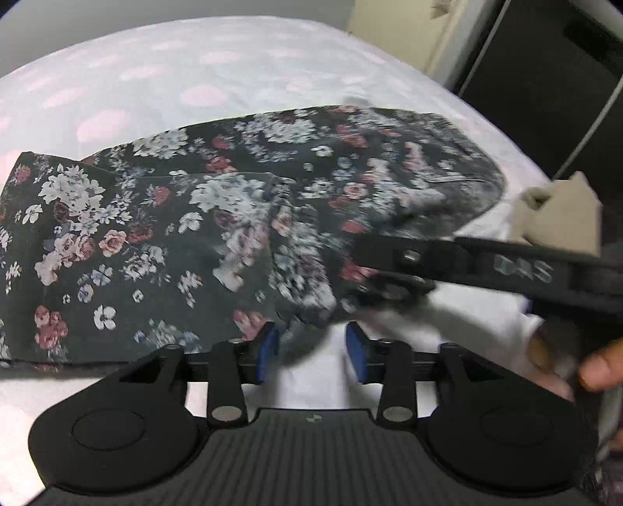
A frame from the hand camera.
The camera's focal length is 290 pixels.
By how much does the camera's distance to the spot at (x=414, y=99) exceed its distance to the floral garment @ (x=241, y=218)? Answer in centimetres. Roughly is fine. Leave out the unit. 23
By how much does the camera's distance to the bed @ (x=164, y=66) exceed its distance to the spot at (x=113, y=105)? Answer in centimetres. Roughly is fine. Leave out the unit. 8
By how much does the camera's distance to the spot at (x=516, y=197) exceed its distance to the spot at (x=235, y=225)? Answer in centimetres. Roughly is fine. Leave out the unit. 15
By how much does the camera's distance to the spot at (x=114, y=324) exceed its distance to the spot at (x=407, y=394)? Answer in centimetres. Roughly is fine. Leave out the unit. 6
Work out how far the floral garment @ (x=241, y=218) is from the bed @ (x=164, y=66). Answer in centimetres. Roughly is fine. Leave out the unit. 37
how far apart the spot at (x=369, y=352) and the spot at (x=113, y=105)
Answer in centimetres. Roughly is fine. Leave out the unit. 39
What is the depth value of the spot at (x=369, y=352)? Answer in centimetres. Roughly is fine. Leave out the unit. 10
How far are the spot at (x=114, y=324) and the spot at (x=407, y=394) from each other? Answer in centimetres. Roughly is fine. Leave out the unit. 15
